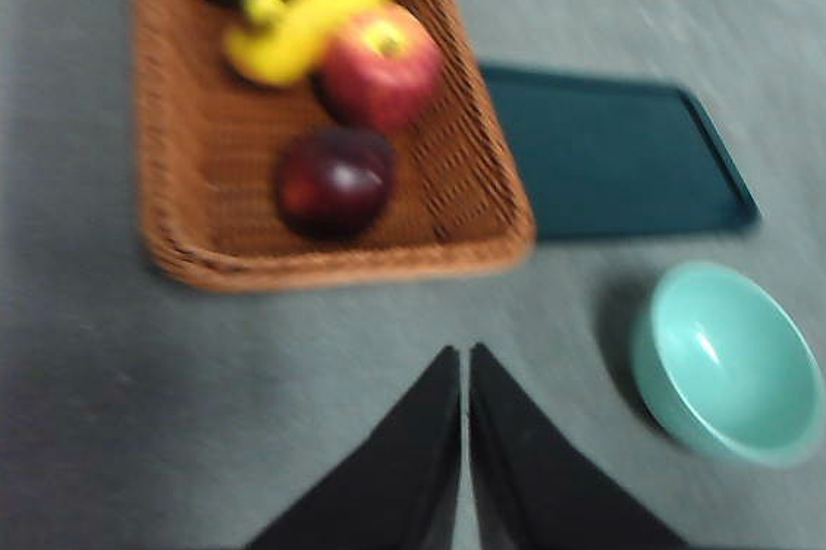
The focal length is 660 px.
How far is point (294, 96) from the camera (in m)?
0.424
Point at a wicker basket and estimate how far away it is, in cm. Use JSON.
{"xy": [457, 217], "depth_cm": 39.6}
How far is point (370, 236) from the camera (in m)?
0.389
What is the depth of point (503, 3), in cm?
59.3
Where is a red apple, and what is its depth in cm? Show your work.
Position in the image: (382, 68)
Endpoints: (335, 115), (423, 27)
Size in pixels = sqrt((423 - 335)^2 + (115 - 27)^2) = 124 px
Physical size ≈ 7.5 cm
Depth = focal length * physical size / size in pixels = 660 * 7.5 / 124 = 39.9 cm
